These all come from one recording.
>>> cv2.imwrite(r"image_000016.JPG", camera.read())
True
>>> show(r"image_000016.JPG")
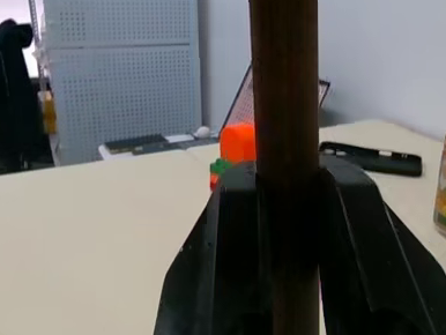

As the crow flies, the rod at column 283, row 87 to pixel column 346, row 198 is 0.9 inches.
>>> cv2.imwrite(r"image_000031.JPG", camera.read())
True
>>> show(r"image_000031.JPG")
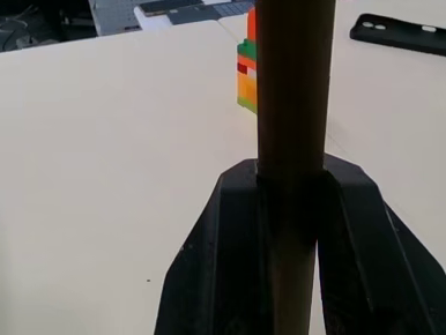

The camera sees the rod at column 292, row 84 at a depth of 2.8 inches.
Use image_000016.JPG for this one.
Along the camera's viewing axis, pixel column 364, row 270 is 2.5 inches out.
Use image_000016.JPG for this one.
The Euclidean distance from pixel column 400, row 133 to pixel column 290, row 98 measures 30.1 inches.
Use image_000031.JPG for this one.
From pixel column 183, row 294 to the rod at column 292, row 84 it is 1.4 inches.
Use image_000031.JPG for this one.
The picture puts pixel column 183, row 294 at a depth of 2.6 inches.
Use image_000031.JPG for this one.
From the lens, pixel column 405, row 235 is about 2.7 inches away.
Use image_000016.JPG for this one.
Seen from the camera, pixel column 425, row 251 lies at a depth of 2.7 inches.
